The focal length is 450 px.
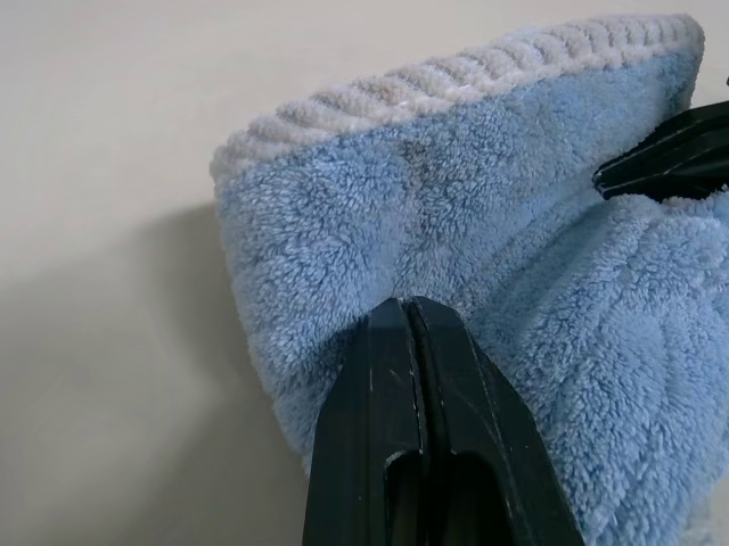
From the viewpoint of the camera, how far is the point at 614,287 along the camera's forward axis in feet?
0.30

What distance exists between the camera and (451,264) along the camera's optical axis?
10.6 cm

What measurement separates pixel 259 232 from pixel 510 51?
0.225 feet

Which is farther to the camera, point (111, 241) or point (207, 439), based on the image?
point (111, 241)

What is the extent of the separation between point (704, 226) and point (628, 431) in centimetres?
6.5

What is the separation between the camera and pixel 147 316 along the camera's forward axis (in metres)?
0.10

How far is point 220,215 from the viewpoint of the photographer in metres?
0.09

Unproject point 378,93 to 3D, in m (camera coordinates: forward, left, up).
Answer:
(0.088, -0.003, 0.035)

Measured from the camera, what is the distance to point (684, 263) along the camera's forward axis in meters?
0.10

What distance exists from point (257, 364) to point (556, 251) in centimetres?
7.6

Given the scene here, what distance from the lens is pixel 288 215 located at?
83 mm

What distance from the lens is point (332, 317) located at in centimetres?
8.5

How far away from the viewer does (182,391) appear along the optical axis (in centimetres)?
8.7

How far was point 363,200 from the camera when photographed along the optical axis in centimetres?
8.9

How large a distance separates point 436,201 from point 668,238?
0.06 m

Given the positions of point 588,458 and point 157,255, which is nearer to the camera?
point 588,458

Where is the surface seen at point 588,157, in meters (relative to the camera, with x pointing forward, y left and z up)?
(0.123, -0.062, 0.032)

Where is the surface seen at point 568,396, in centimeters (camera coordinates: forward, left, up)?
(7.4, -3.4, -2.0)

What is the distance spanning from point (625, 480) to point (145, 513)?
7.8 cm
